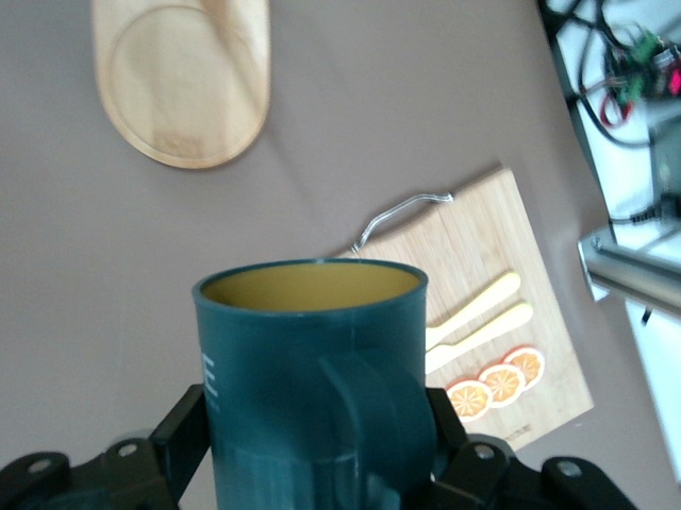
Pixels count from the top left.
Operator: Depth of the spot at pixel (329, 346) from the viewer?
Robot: The spot at pixel (329, 346) appears at a camera distance of 10.4 centimetres.
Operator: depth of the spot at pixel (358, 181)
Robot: The estimated depth of the spot at pixel (358, 181) from the camera is 40.0 centimetres.
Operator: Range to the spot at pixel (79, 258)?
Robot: The distance from the camera to the spot at pixel (79, 258) is 37.4 centimetres.
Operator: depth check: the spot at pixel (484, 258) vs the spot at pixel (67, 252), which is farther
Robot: Of the spot at pixel (484, 258) and the spot at pixel (67, 252), the more remote from the camera is the spot at pixel (484, 258).
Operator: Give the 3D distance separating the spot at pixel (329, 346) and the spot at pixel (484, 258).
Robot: The 3D distance between the spot at pixel (329, 346) and the spot at pixel (484, 258) comes to 35.7 centimetres.
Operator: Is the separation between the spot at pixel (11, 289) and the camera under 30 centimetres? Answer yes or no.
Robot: no
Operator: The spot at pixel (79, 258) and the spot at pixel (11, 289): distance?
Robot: Straight-line distance, the spot at pixel (79, 258) to the spot at pixel (11, 289): 6.6 centimetres.
